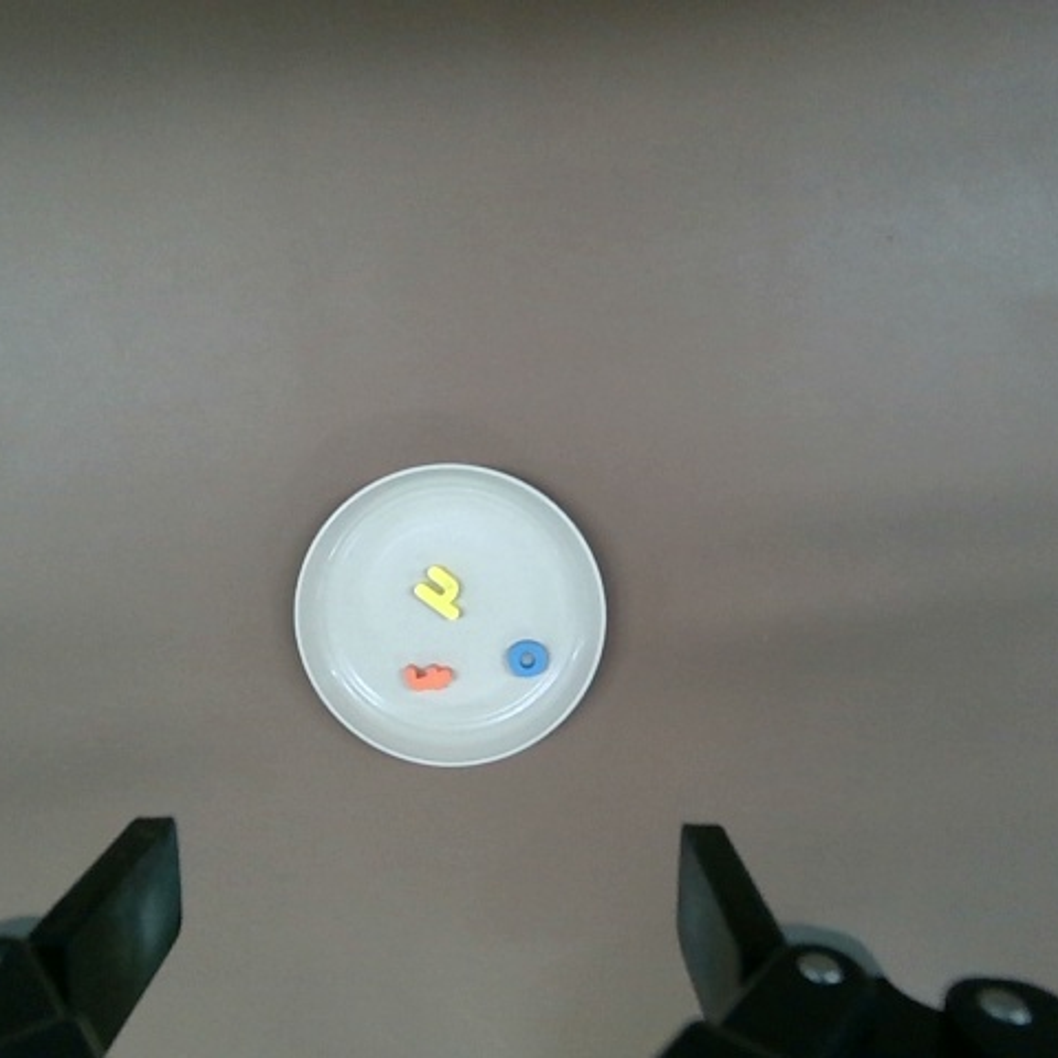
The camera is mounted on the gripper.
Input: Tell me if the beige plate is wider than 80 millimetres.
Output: yes
